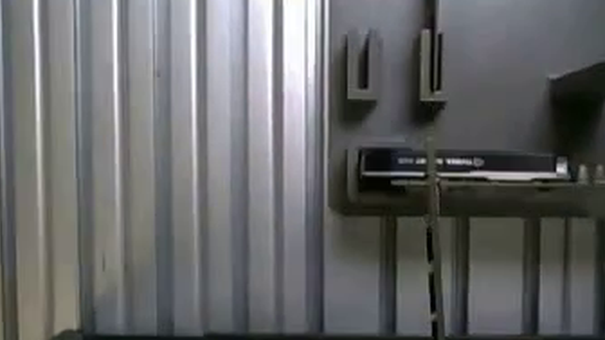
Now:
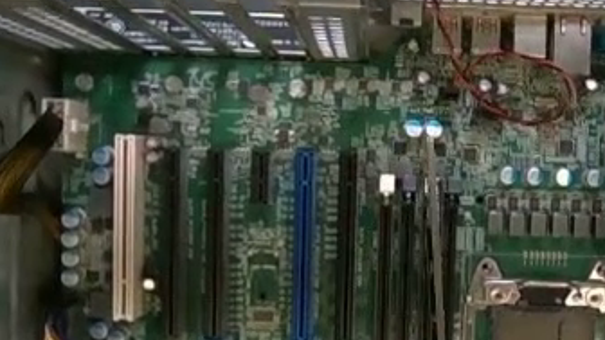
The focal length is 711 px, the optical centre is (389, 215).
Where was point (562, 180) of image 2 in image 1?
out of view
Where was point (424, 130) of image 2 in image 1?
out of view
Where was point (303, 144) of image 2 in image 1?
out of view
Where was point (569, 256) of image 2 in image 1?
out of view
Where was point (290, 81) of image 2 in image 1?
out of view
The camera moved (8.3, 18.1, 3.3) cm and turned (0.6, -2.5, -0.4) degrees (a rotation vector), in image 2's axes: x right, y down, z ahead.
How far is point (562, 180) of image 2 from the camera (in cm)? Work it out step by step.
Match in image 1: out of view, so can't triangulate
Depth by eye ~ 33.8 cm
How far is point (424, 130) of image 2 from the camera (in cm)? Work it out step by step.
Match in image 1: out of view, so can't triangulate
Depth by eye ~ 34.1 cm
